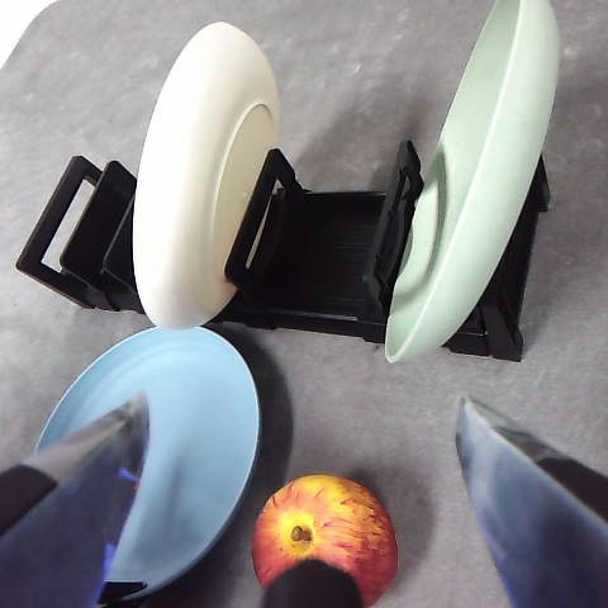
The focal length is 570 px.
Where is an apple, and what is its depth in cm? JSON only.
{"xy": [326, 532], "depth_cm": 27.9}
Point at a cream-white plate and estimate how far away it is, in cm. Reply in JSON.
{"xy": [205, 172], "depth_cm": 30.5}
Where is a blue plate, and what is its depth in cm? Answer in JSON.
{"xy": [174, 430], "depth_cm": 42.7}
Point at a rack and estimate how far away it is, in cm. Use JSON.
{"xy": [326, 259], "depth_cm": 43.4}
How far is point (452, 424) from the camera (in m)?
0.339
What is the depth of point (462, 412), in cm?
12.8
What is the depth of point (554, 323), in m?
0.338
